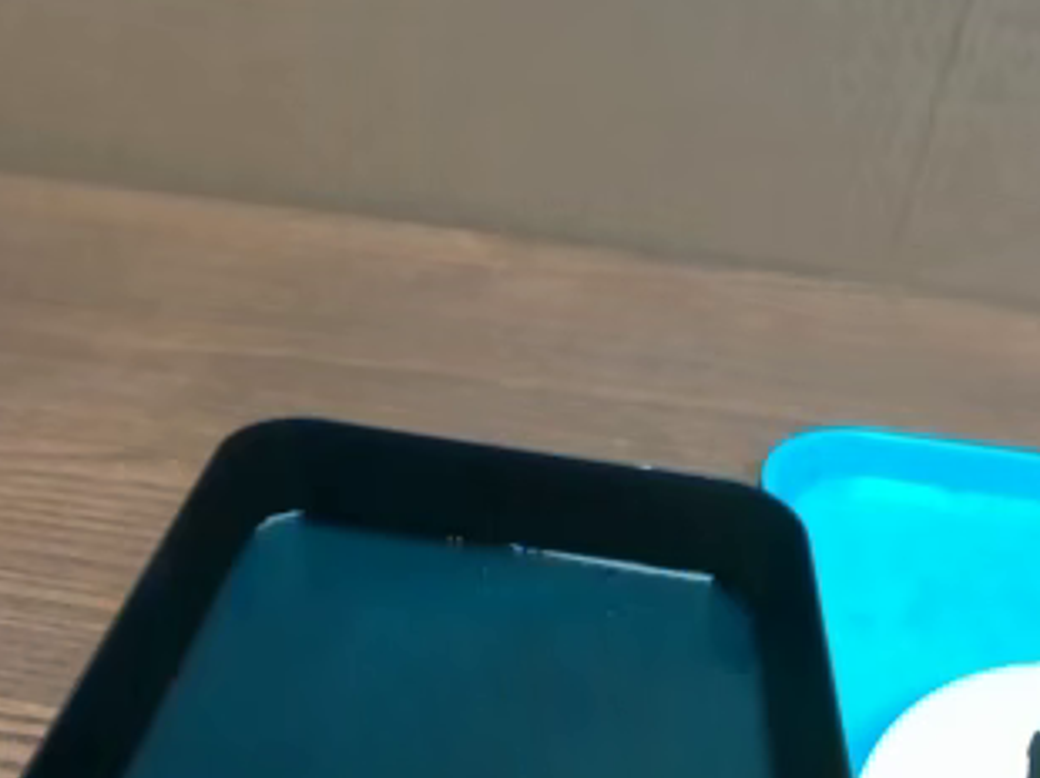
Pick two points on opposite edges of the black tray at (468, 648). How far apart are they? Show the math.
Physical size ≈ 19.6 cm
Edges: (75, 695), (830, 695)
Size in pixels = 830 - 75 = 755 px
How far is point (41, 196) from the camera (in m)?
0.61
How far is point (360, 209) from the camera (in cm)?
63.9
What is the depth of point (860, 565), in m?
0.39
